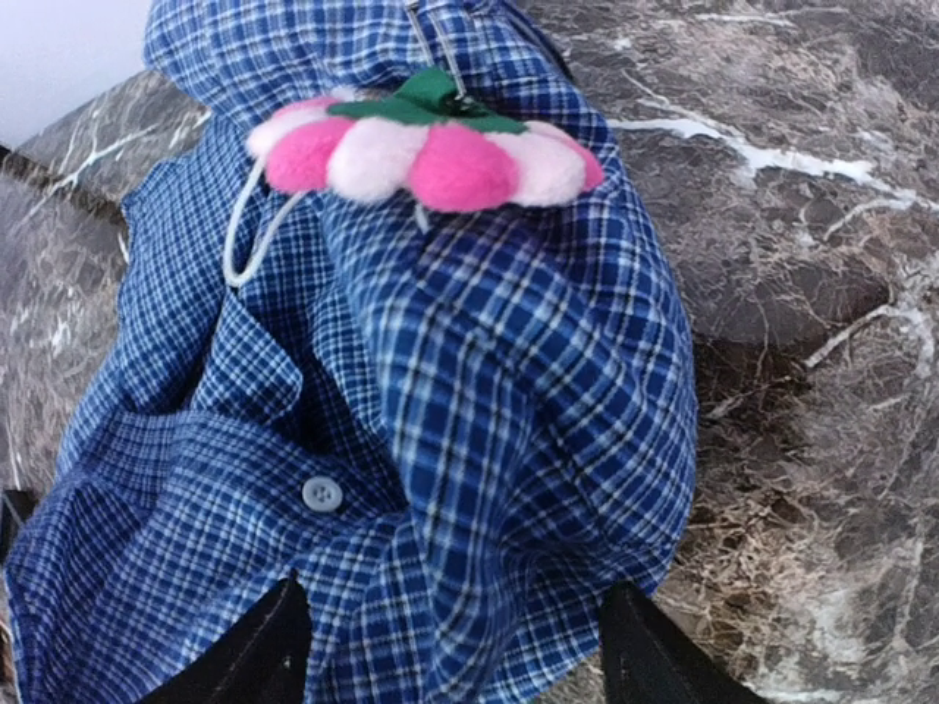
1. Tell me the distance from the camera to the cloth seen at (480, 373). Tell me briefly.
Approximately 76 mm.
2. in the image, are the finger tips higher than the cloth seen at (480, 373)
No.
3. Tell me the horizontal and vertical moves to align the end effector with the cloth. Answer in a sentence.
Move 3 mm to the right and 52 mm up to align with the cloth.
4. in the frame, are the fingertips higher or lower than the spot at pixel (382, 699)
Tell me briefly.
In the frame, the fingertips appear higher than the spot at pixel (382, 699).
